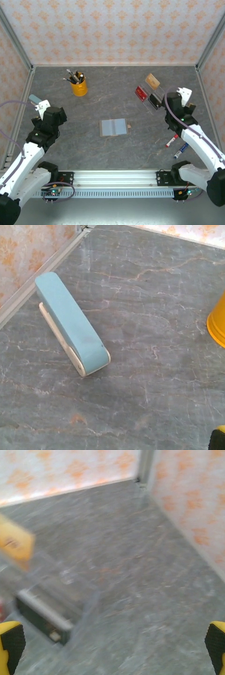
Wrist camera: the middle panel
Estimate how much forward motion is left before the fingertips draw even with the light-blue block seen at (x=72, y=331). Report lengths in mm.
about 184 mm
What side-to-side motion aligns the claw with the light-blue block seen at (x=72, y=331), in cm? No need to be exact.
left by 4 cm
